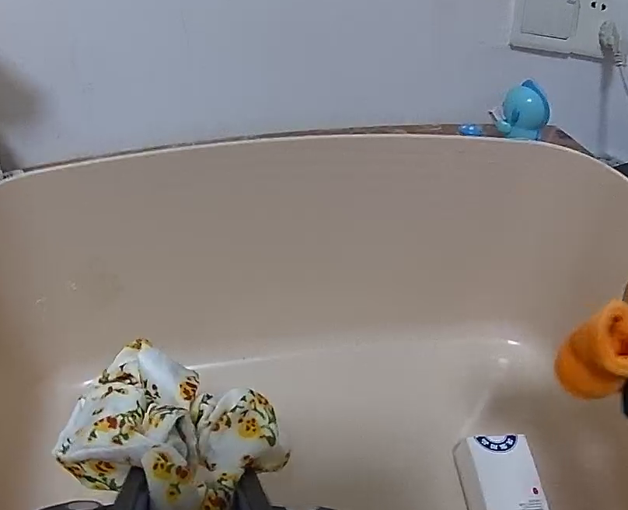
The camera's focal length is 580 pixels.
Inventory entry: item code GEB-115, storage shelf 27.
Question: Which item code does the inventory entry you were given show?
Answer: GEB-115

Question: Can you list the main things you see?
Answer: Floral fabric, beige tub, white box, rolled orange cloth, blue figurine, wall socket, plug

Question: Checking: how far is the surface at (240, 68) from the small white box at (508, 488), in centimetres? Roughly is fine. Format: JSON
Answer: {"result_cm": 41}

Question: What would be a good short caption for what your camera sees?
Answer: Floral fabric held over a beige tub

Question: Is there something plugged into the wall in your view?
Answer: Yes, a white plug is in the wall socket.

